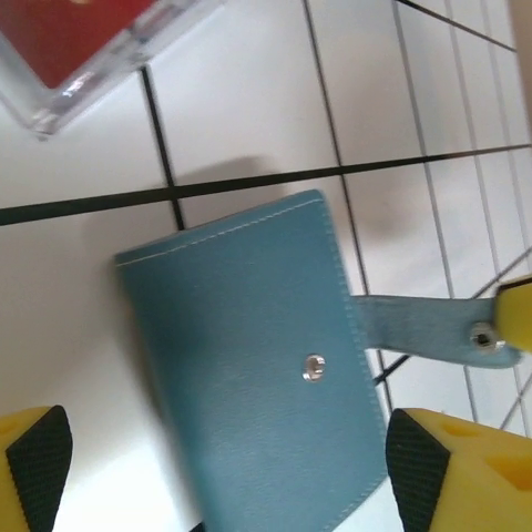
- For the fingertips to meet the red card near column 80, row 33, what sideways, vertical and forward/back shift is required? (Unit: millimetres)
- 32 millimeters to the left; 76 millimeters up; 38 millimeters forward
